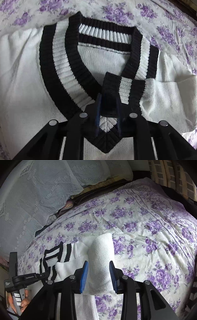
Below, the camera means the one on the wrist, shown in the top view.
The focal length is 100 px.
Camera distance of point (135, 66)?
16.3 centimetres.
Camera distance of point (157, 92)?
15.9 centimetres.
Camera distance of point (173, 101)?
16.0 centimetres.
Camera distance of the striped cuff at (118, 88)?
13.7 centimetres.
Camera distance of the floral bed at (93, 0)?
17.6 centimetres.
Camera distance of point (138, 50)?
17.1 centimetres.
